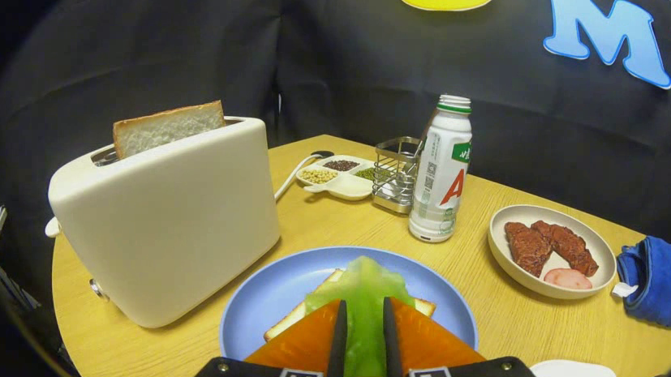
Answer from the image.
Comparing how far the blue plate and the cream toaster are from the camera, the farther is the blue plate.
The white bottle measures 2.3 inches across.
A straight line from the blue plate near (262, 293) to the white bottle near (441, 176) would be 9.3 inches long.
